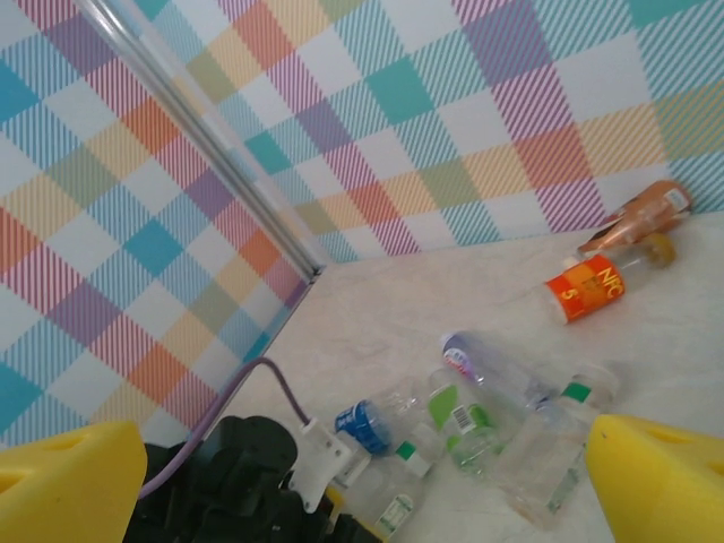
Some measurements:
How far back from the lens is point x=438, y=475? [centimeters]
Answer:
50.8 centimeters
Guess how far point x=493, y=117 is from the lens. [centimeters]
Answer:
63.2 centimeters
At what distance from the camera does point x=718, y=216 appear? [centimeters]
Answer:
55.5 centimeters
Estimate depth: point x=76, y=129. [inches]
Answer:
31.0 inches
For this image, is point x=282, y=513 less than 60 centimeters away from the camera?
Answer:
yes
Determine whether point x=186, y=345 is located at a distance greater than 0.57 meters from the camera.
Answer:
yes
